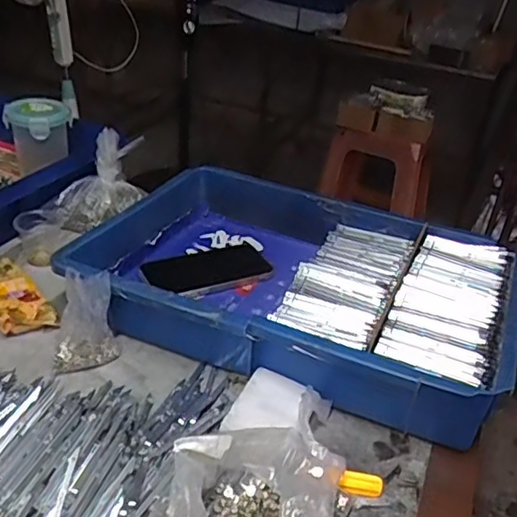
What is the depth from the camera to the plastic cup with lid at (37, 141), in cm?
81.7
